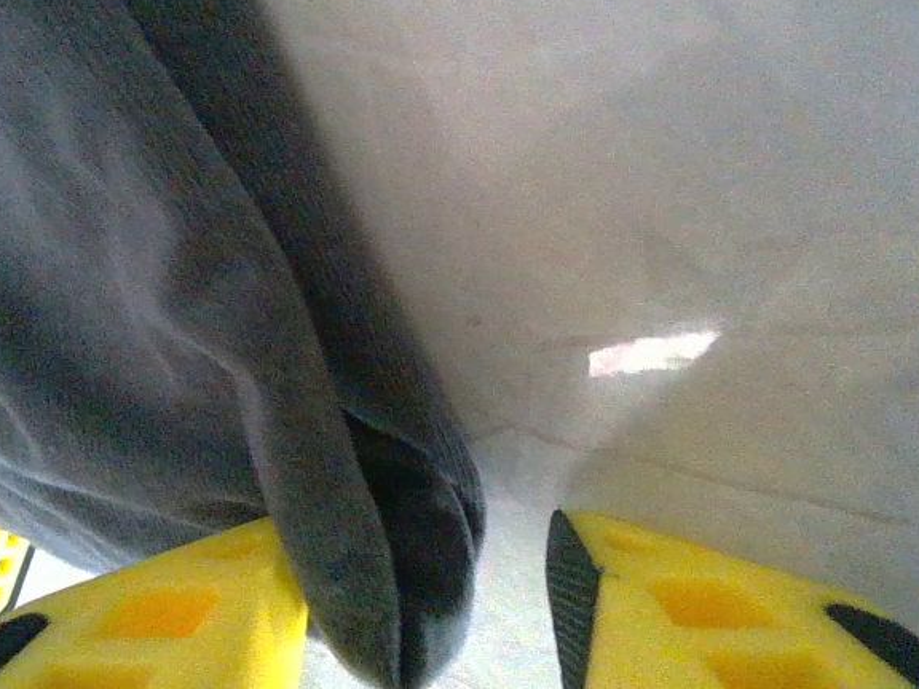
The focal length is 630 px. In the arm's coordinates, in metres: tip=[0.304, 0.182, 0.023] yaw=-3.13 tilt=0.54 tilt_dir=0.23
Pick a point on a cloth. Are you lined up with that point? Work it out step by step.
Cloth: at (130, 394)
Where the gripper would land: (428, 544)
Gap right in the picture ≈ -0.054 m
Gap up in the picture ≈ 0.012 m
Picture right, in the arm's axes = (cos(yaw), sin(yaw)) = (cos(-3.13), sin(-3.13)) = (-1.000, -0.012)
Picture up, in the arm's axes = (-sin(yaw), cos(yaw)) = (0.012, -1.000)
Move = gap right · picture right + gap up · picture up = -0.054 · (-1.000, -0.012) + 0.012 · (0.012, -1.000) = (0.054, -0.011) m
Target = tip + move = (0.304, 0.182) + (0.054, -0.011) = (0.358, 0.171) m
Distance to move = √(0.054² + (-0.011)²) = 0.055 m
Lined up (within 0.02 m)? 0.055 ≥ 0.02, so no
